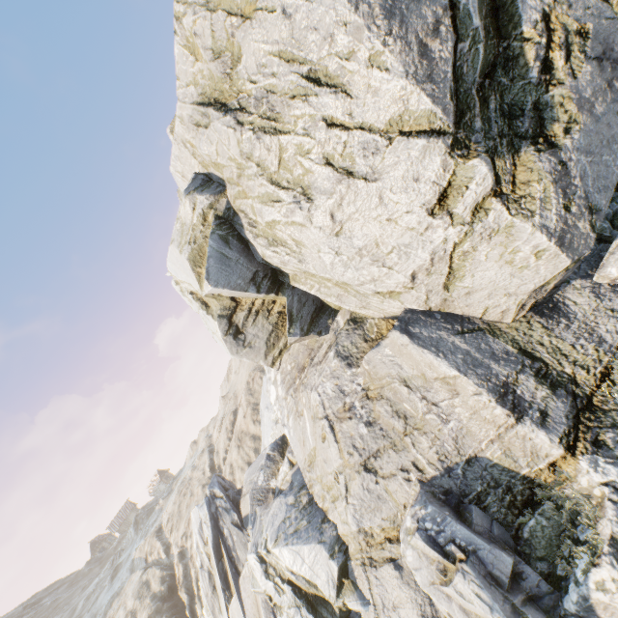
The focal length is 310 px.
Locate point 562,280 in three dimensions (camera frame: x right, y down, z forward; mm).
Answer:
(6380, -717, 7777)

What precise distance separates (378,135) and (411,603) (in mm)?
13038

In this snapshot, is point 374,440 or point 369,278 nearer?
point 369,278

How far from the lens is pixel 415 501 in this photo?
338 inches

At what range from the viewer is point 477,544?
7535 millimetres

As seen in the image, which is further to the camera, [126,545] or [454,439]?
[126,545]

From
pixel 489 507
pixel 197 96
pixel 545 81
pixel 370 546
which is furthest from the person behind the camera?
pixel 197 96

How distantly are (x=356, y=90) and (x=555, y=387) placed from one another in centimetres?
898

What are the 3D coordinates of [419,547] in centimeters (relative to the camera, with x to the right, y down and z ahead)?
(287, 617, 802)

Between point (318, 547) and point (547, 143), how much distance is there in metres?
14.2

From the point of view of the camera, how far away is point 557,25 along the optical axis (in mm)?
6863

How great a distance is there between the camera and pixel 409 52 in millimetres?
6770

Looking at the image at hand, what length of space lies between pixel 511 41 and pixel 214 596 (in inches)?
1033

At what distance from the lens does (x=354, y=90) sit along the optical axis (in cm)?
753

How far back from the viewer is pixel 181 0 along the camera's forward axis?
380 inches

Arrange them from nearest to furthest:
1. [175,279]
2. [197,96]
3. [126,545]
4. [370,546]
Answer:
[370,546] → [197,96] → [175,279] → [126,545]

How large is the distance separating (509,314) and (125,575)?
5487 centimetres

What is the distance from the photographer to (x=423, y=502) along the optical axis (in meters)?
8.41

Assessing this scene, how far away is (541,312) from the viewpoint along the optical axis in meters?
8.59

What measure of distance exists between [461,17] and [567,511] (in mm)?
11456

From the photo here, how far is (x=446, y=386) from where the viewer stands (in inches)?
360

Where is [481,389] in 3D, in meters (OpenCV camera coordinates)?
(4.75, 2.22, 8.51)

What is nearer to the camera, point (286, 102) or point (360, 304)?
point (286, 102)
